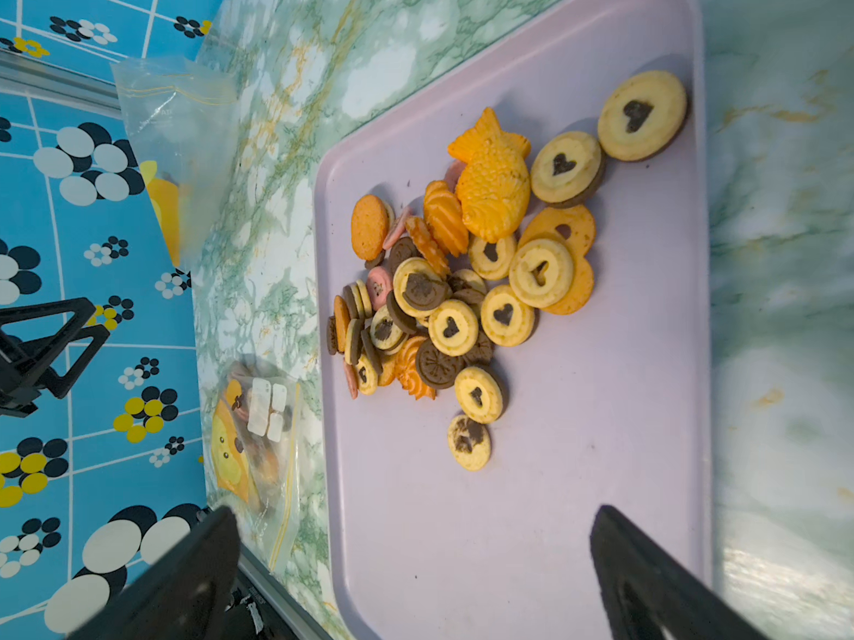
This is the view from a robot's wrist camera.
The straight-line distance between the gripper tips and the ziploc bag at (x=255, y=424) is 353 mm.
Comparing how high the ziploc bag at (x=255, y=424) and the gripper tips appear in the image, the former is higher.
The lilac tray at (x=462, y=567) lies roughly 165 mm from the fingertips.
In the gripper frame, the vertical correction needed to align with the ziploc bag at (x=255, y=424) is 189 mm down.
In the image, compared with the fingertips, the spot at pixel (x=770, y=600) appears lower.
